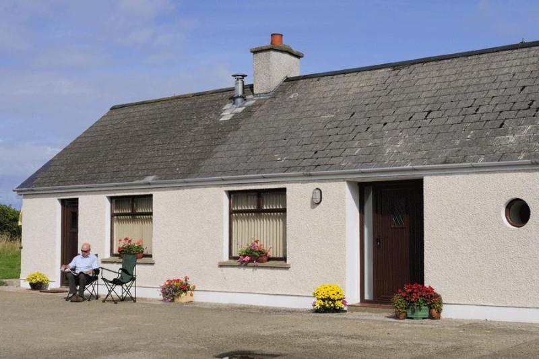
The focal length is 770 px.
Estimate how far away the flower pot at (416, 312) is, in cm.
1245.3
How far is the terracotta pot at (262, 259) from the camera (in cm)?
1535.9
